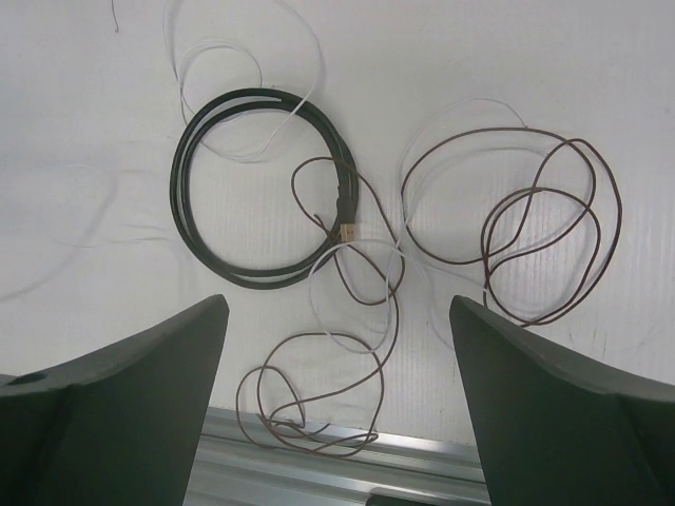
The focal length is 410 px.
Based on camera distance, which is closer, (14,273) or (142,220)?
(142,220)

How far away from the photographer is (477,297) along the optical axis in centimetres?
28.4

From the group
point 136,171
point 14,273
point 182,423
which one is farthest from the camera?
point 14,273

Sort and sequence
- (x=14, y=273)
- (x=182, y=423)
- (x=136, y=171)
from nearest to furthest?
(x=182, y=423)
(x=136, y=171)
(x=14, y=273)

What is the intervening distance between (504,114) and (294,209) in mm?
160

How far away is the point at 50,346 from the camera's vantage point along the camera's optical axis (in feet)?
1.275

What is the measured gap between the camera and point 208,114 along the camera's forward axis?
321mm

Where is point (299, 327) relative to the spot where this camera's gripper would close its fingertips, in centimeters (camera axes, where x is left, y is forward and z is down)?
(3.0, 17.0, 3.6)

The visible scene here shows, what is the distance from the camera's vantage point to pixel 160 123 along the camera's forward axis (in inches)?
13.30

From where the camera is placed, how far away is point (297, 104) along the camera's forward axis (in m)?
0.292

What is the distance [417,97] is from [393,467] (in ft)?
0.896

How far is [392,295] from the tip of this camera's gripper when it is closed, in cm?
15.5

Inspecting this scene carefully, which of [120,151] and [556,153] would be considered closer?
[556,153]

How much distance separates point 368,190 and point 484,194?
0.080 m

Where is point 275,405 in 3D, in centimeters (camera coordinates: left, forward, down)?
(5.1, 33.0, 11.8)

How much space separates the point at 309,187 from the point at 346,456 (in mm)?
211

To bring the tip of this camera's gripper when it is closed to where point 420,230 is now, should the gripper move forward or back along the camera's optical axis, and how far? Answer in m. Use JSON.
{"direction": "forward", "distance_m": 0.140}

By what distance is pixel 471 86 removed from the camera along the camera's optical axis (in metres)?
0.274

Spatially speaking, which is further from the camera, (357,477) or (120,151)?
(120,151)

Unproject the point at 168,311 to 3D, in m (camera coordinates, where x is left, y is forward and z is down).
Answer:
(0.146, 0.350, 0.045)

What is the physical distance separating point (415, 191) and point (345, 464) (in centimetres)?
21.6

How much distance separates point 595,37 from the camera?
254 mm

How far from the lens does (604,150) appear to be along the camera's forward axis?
0.841ft

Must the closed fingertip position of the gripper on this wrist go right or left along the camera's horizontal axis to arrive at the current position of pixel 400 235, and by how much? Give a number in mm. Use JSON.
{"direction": "right", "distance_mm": 45}

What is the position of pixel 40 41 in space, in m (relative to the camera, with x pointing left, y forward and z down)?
(0.266, 0.364, -0.194)

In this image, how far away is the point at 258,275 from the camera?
12.65 inches

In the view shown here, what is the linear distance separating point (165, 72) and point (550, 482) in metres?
0.370
